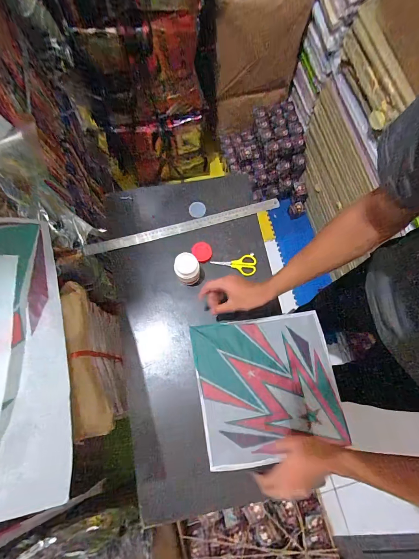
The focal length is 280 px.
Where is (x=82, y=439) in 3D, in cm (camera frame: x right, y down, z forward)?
(-30.7, 39.1, 67.1)

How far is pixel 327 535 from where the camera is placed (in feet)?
2.566

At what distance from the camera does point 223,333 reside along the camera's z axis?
0.668 meters

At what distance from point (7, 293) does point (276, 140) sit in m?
1.365

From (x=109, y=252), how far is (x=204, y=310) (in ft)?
0.954

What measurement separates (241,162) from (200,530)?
1560mm

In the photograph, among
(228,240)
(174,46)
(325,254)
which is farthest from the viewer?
(174,46)

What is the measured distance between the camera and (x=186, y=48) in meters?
1.092

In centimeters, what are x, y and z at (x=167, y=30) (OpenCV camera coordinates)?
(-13.4, -80.3, 99.5)

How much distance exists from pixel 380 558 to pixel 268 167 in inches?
68.16

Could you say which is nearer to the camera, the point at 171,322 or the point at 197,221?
the point at 171,322

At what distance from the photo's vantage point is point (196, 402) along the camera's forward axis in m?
0.648

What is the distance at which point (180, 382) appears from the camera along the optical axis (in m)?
0.652

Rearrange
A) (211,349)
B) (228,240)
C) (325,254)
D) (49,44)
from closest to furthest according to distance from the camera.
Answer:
(325,254), (211,349), (228,240), (49,44)

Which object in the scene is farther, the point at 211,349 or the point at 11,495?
the point at 211,349

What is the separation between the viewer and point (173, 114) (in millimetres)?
1339

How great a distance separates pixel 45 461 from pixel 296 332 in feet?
1.763

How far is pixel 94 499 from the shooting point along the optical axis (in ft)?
1.993

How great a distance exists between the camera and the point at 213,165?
1.623 metres

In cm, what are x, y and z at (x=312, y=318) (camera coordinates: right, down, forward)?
(25.3, 9.9, 68.2)

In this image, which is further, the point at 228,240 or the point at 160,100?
the point at 160,100

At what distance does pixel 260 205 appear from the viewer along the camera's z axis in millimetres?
783

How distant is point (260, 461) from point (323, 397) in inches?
7.84
